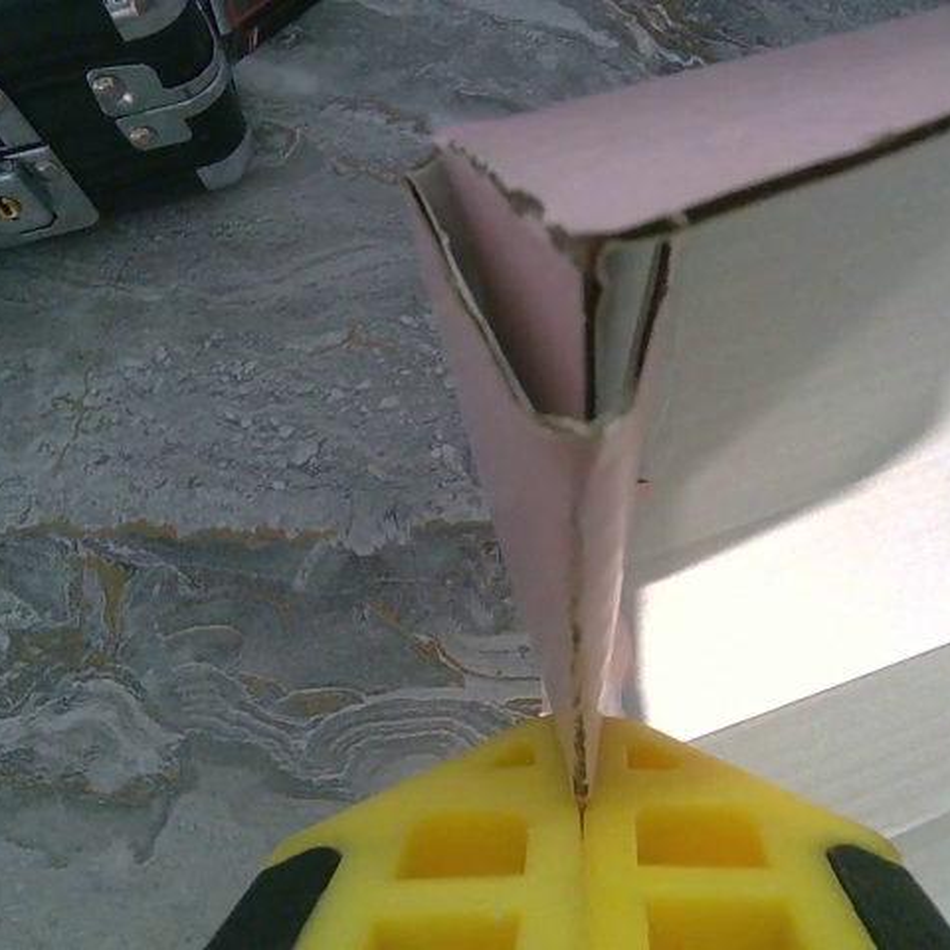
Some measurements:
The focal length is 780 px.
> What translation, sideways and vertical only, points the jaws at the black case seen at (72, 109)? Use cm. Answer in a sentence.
Translate 10.6 cm to the left and 7.2 cm up.
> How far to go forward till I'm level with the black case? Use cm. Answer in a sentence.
I'd say 10.7 cm.
